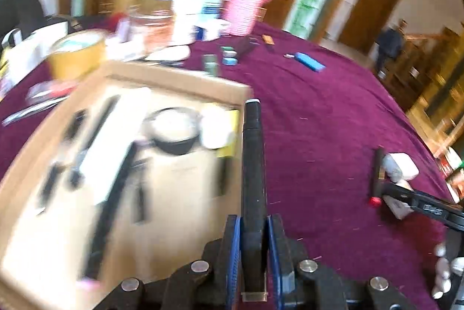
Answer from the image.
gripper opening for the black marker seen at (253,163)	12 millimetres.
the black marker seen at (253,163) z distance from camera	134 millimetres.
